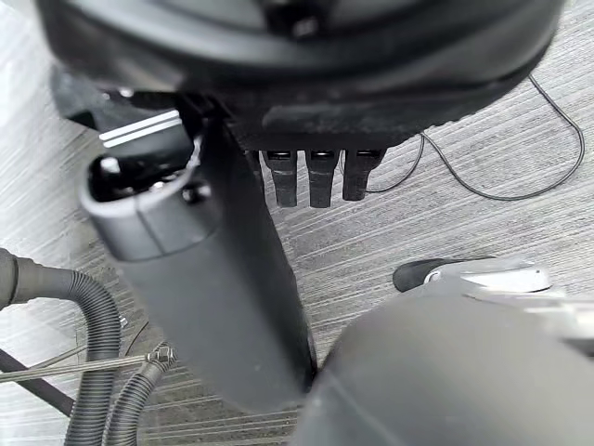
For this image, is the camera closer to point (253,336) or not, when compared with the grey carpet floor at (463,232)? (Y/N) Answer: Y.
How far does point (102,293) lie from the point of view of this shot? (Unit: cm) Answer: 44.0
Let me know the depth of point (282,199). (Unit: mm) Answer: 174
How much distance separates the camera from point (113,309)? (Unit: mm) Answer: 439
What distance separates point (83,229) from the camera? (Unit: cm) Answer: 106.5
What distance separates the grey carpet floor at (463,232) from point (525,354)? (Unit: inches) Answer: 21.2
